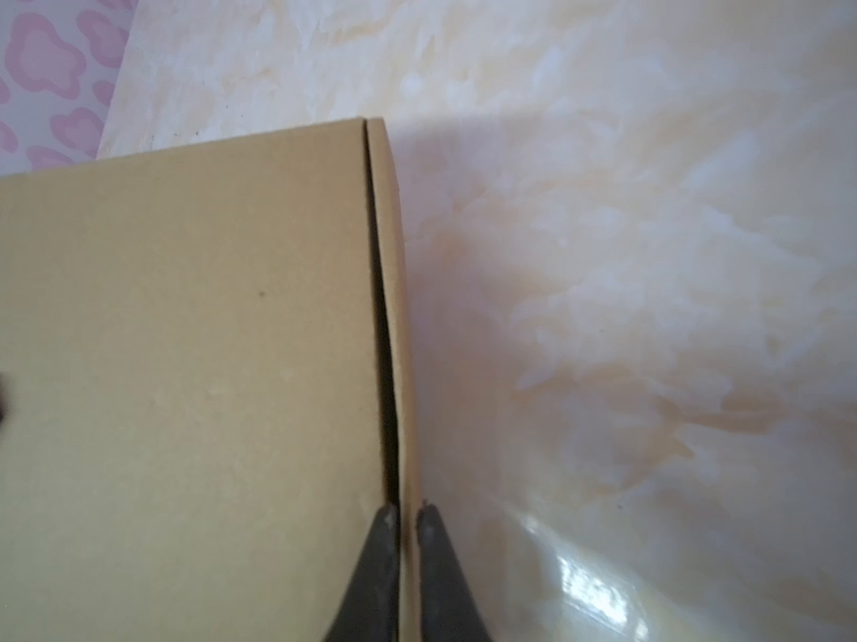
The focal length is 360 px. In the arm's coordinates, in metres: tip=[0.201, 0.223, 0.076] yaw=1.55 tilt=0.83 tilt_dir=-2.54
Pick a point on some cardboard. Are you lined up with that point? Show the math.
Cardboard: pixel (180, 324)
Going straight down, the gripper lands at: (495, 476)
Offset right in the picture ≈ -0.068 m
Offset up in the picture ≈ 0.053 m
Picture right, in the arm's axes = (cos(yaw), sin(yaw)) = (cos(1.55), sin(1.55)) = (0.021, 1.000)
Picture up, in the arm's axes = (-sin(yaw), cos(yaw)) = (-1.000, 0.021)
Move = offset right × picture right + offset up × picture up = -0.068 × (0.021, 1.000) + 0.053 × (-1.000, 0.021) = (-0.054, -0.067) m
Target = tip + move = (0.201, 0.223) + (-0.054, -0.067) = (0.147, 0.156) m
Length of the move = √((-0.054)² + (-0.067)²) = 0.086 m
Lined up (within 0.02 m)? 0.086 ≥ 0.02, so no
